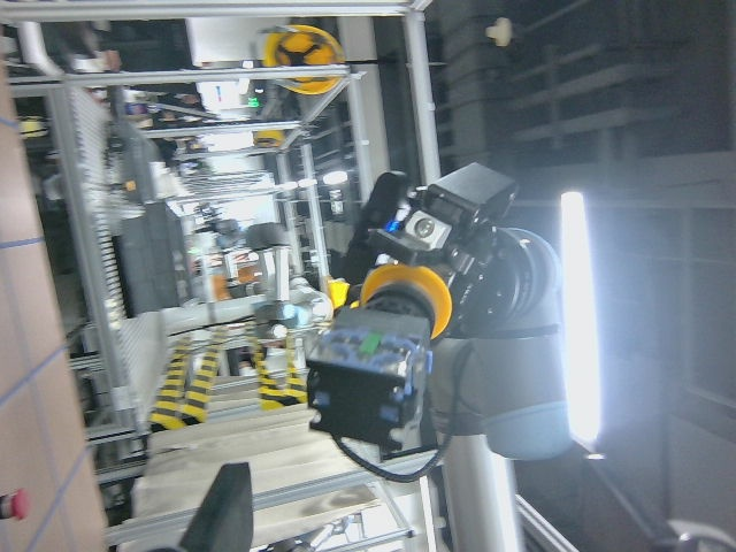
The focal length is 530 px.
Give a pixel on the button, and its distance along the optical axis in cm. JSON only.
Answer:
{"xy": [372, 366], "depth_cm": 23.4}

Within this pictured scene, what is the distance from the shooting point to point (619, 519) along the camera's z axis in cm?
12.2

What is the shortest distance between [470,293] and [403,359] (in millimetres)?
122

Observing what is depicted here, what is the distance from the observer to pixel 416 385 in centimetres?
23.7

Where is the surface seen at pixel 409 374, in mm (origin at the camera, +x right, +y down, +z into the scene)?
(16, 43, 232)

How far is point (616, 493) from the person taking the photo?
12.3cm

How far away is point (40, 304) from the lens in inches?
37.98

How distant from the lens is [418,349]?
22.7 centimetres

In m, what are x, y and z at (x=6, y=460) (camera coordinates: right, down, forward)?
(-0.539, 0.273, 0.777)

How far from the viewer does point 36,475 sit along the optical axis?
33.81 inches

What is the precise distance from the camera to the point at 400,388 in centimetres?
23.5

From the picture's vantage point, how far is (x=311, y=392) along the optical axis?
246 mm
